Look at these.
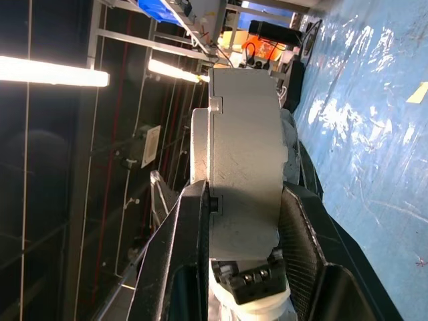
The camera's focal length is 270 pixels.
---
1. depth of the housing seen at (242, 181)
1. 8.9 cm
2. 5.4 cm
1
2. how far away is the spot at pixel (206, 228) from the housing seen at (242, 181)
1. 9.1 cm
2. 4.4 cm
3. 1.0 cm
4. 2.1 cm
4
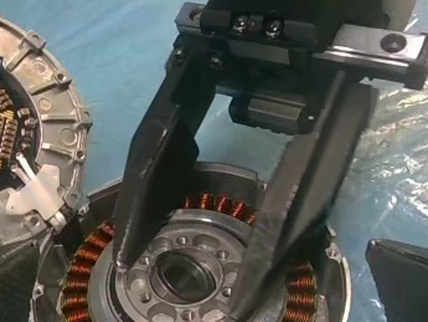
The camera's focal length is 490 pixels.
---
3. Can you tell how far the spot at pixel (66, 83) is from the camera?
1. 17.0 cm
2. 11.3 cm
1
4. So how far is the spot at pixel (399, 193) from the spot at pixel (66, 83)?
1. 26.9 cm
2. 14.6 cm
2
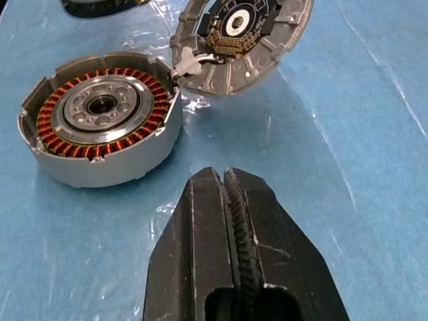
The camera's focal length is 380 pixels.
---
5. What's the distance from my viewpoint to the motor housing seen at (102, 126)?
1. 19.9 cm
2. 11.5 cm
1
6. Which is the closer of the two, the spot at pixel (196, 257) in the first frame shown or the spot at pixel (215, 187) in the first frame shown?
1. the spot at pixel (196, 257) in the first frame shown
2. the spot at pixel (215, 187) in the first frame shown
1
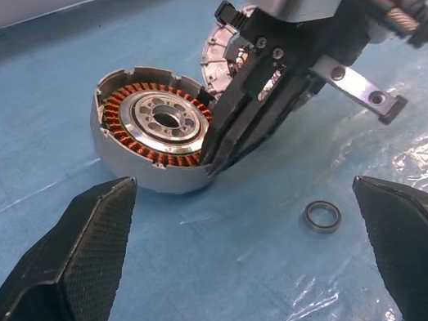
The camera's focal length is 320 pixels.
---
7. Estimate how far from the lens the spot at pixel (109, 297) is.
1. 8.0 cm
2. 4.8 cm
1
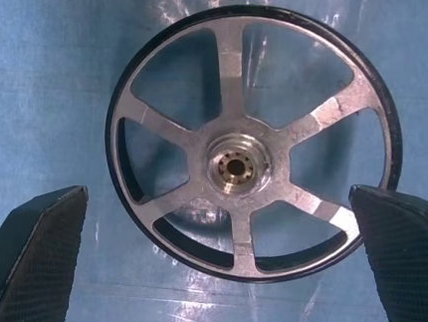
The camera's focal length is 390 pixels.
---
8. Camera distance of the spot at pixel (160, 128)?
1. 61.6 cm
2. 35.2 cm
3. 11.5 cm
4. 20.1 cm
3
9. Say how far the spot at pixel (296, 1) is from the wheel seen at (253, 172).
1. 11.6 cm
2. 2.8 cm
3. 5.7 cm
3
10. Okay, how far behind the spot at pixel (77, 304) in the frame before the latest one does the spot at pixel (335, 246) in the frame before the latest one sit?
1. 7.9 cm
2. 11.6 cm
2
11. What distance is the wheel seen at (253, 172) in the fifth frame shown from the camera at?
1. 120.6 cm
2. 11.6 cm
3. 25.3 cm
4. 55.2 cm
2
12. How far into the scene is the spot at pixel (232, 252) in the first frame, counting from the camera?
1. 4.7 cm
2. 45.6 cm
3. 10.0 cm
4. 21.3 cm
3
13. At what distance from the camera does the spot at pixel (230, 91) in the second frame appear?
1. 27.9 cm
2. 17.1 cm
2
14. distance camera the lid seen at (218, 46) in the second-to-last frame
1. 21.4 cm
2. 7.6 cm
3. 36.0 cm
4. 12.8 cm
1
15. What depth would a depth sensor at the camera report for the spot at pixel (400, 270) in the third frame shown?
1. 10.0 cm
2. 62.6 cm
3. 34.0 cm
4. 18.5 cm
4
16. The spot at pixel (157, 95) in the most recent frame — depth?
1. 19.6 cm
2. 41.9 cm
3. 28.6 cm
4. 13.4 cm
4
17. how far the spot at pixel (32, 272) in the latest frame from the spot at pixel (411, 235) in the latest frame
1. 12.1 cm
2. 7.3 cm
2
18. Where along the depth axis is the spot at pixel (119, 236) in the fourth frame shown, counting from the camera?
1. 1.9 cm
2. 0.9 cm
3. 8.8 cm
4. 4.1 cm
3
